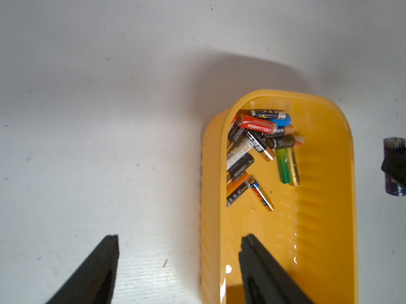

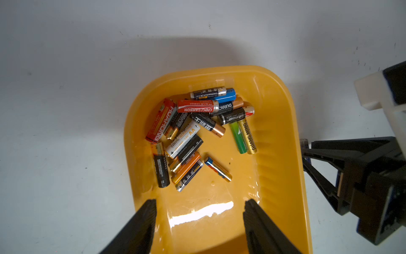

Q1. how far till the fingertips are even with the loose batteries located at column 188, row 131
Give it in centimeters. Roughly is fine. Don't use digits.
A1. Eight centimetres

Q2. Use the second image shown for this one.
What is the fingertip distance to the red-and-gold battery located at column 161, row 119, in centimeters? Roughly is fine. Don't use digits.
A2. Nine centimetres

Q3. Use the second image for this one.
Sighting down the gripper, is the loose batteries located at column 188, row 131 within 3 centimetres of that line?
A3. Yes

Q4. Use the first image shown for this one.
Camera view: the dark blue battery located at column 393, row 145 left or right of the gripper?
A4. Right

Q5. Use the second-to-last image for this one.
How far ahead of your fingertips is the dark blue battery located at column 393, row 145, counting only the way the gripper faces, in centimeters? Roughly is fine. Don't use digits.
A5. Eight centimetres

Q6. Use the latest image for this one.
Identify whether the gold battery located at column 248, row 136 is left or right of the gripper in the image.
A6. Right

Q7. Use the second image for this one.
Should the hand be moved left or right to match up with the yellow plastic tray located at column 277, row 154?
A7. Right

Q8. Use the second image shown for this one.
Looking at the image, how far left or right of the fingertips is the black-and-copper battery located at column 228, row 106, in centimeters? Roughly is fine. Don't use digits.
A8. Right three centimetres

